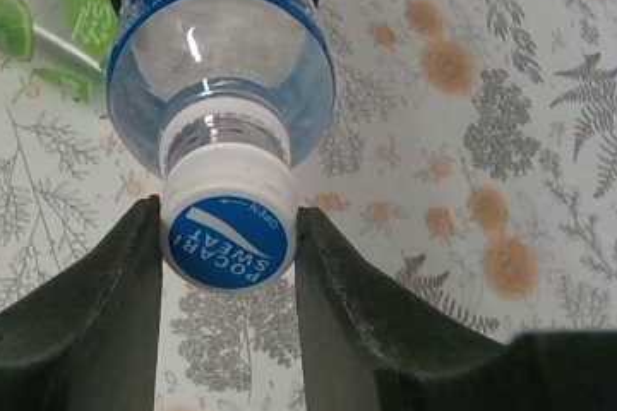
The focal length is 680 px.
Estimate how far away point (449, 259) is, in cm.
44.2
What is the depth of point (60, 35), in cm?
37.5
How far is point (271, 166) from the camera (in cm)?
14.0
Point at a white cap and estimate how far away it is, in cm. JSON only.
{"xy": [230, 192], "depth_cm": 13.2}
